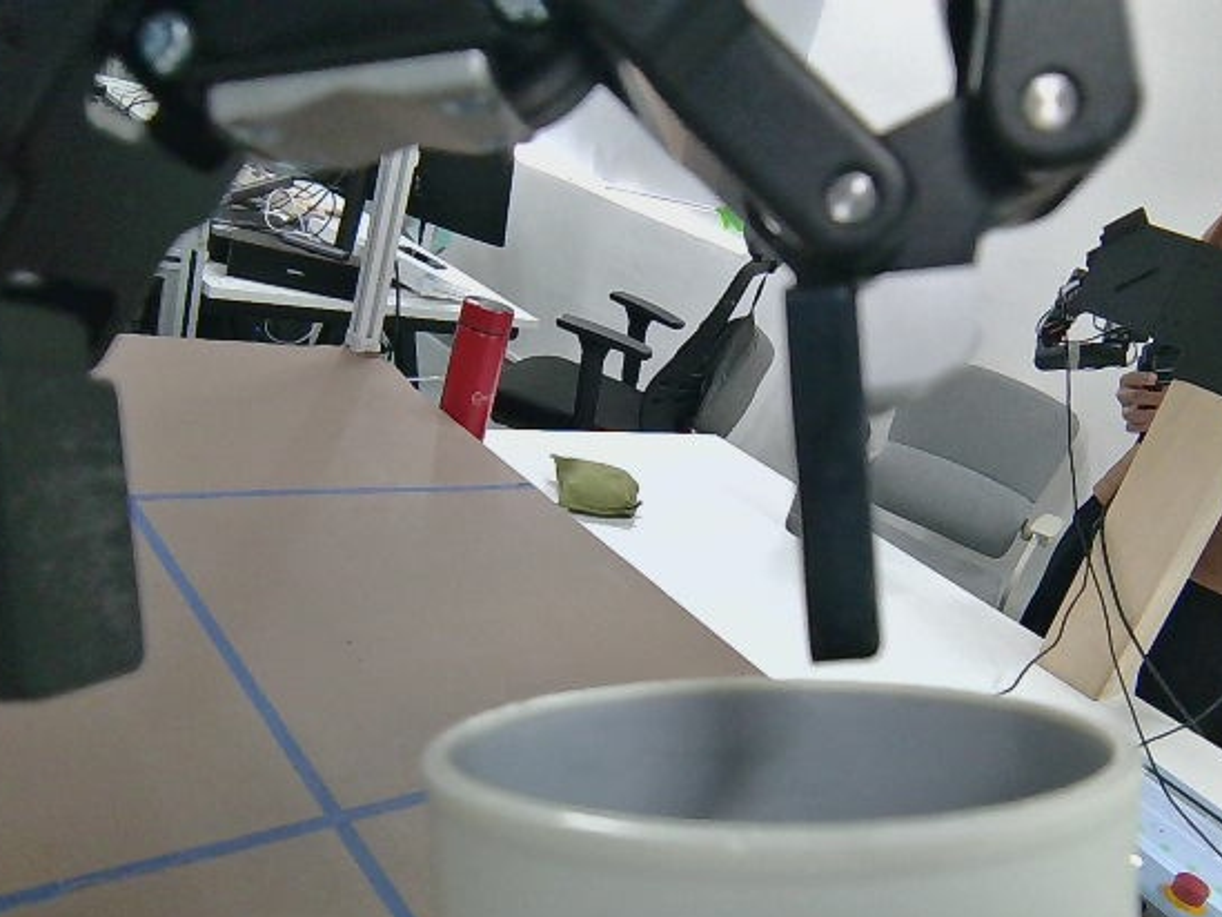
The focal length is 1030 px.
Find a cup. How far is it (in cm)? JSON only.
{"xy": [735, 873], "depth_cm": 10.1}
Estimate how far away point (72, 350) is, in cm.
14.7
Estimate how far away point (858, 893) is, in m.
0.102
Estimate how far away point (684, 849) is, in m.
0.101
